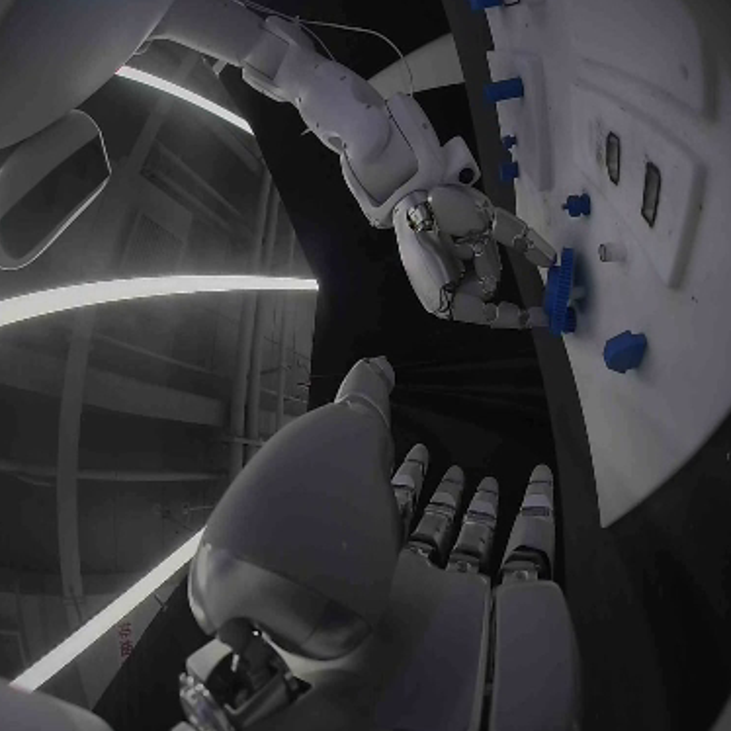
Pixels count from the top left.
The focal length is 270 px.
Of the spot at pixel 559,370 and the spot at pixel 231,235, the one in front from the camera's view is the spot at pixel 559,370.
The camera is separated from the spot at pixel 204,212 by 7.2 ft.
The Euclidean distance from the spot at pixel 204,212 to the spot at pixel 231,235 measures 1.3 ft.
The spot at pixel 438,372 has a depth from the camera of 3.6 ft.
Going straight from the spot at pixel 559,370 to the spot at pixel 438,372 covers 2.6 ft.
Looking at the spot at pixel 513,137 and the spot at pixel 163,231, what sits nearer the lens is the spot at pixel 513,137.
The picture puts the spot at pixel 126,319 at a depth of 5.2 ft.
